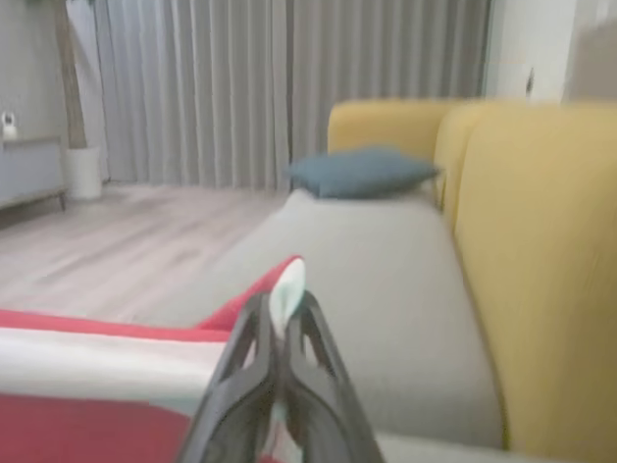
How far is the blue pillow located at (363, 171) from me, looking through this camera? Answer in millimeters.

1781 millimeters.

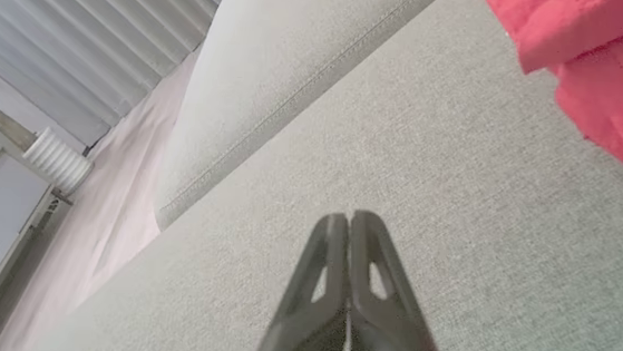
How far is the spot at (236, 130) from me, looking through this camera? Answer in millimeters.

710 millimeters.

